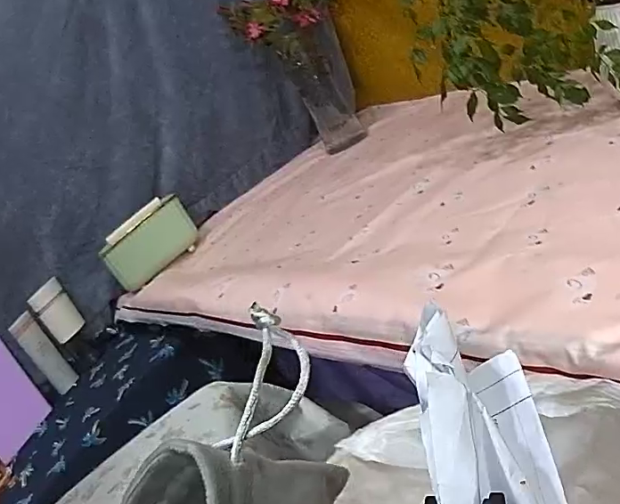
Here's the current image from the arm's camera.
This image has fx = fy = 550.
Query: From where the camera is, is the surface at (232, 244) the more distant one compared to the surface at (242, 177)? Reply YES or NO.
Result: NO.
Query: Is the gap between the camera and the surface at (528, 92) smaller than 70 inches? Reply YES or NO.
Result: YES.
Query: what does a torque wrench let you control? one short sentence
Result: It lets you control how much torque is applied to a fastener.
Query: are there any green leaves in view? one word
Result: Yes
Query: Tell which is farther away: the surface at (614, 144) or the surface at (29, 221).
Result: In this photo, of the surface at (614, 144) and the surface at (29, 221), the more distant one is the surface at (29, 221).
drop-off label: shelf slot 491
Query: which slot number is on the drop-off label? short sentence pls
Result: The drop-off label says slot 491.
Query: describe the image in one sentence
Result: A tilted view of a pale pink patterned surface with a glass vase, leafy greenery and a green box on it, and crumpled white paper and grey fabric with a cord in the foreground.
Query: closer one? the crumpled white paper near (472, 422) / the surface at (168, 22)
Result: Of the crumpled white paper near (472, 422) and the surface at (168, 22), nearest the camera position is the crumpled white paper near (472, 422).
